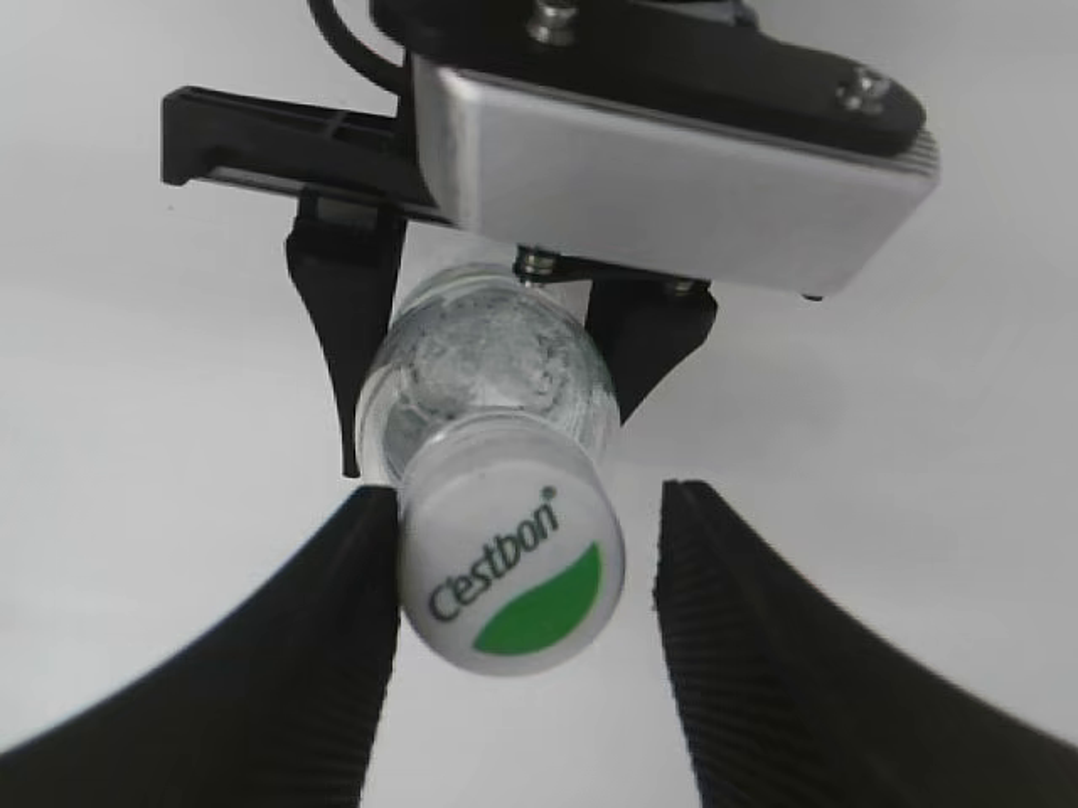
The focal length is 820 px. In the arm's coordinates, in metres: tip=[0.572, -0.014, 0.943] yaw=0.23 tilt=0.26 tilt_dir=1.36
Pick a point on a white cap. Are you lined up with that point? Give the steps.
White cap: at (511, 549)
Going straight down, the gripper lands at: (535, 546)
Offset right in the image ≈ -0.004 m
Offset up in the image ≈ 0.005 m
Image right, in the arm's axes = (cos(yaw), sin(yaw)) = (cos(0.23), sin(0.23)) = (0.974, 0.228)
Image up, in the arm's axes = (-sin(yaw), cos(yaw)) = (-0.228, 0.974)
Move = offset right × image right + offset up × image up = -0.004 × (0.974, 0.228) + 0.005 × (-0.228, 0.974) = (-0.005, 0.004) m
New position = tip + move = (0.572, -0.014) + (-0.005, 0.004) = (0.567, -0.010) m
Length of the move = √((-0.005)² + 0.004²) = 0.006 m
Lined up (within 0.02 m)? 0.006 < 0.02, so yes
